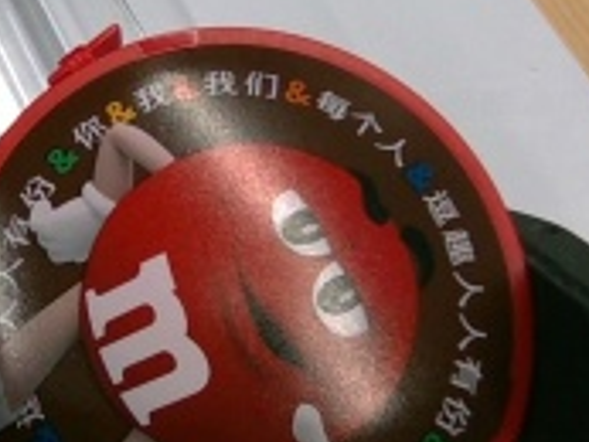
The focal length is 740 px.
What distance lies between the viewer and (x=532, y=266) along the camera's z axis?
0.089 metres

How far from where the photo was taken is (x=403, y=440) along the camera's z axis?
0.274 ft

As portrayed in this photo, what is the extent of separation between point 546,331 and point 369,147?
0.090 ft

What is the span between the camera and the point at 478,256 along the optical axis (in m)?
0.087

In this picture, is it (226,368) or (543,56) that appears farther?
(543,56)

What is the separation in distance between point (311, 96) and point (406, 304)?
0.025 m

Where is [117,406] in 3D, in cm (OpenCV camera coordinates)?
(-1.9, 2.0, 7.8)

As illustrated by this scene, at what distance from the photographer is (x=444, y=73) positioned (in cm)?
37.1

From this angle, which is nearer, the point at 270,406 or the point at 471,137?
the point at 270,406

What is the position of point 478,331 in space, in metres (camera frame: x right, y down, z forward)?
(0.020, 0.012, 0.086)

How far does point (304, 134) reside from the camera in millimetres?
85

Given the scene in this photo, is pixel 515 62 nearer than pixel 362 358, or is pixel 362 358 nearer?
pixel 362 358

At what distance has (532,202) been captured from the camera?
0.360m

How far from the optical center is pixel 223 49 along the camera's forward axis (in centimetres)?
8.3

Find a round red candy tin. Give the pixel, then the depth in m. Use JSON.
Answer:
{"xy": [226, 314], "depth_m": 0.081}

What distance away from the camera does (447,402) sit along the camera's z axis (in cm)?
8.5

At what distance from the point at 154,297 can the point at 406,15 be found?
324mm

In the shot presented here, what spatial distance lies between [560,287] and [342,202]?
0.024 m
